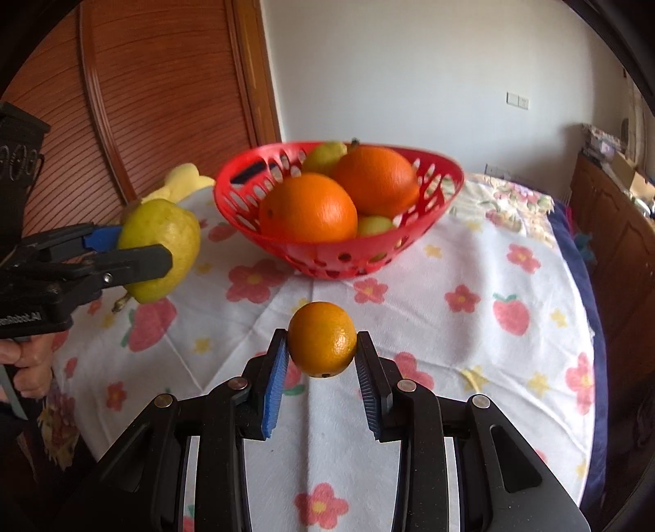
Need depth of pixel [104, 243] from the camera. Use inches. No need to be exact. 5 inches
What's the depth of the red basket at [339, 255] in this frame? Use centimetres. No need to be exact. 18 centimetres
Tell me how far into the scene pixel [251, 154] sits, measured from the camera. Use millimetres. 281 millimetres
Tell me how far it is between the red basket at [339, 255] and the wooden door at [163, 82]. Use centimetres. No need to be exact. 98 centimetres
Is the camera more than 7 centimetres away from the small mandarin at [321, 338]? yes
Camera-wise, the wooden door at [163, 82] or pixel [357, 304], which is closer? pixel [357, 304]
